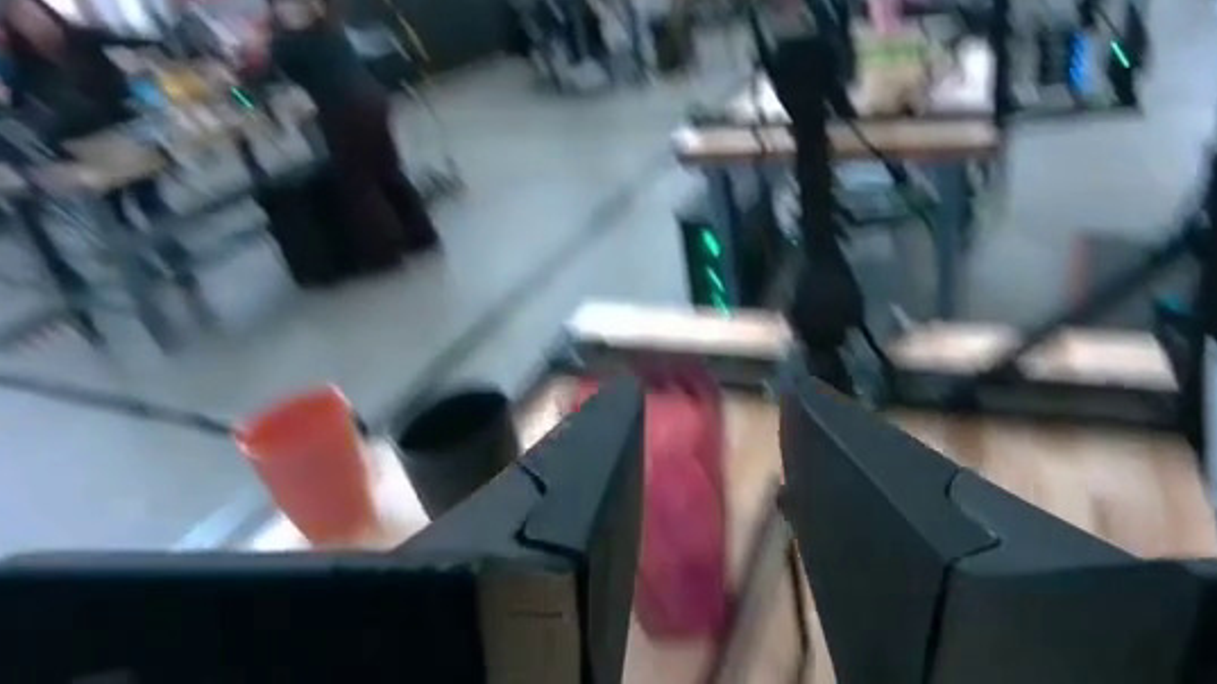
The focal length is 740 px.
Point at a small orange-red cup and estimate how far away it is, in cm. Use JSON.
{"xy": [302, 465], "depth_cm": 52.0}
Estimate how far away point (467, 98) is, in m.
5.553
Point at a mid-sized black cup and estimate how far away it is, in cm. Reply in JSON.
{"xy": [458, 413], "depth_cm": 49.7}
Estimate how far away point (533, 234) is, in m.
3.869
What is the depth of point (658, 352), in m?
1.005
